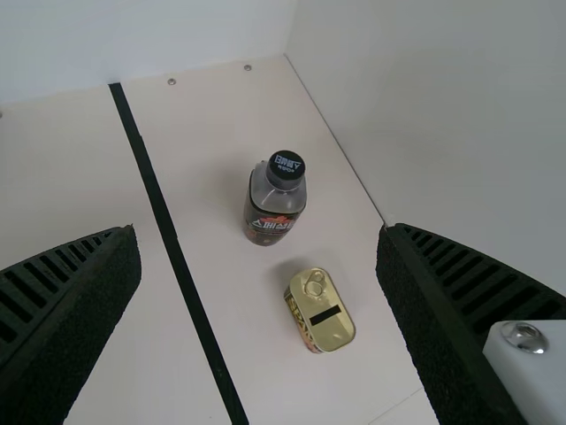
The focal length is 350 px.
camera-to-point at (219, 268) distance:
0.467 metres
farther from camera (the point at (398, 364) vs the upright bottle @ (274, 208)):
The point at (398, 364)
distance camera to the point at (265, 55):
0.656 metres
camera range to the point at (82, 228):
0.454 metres
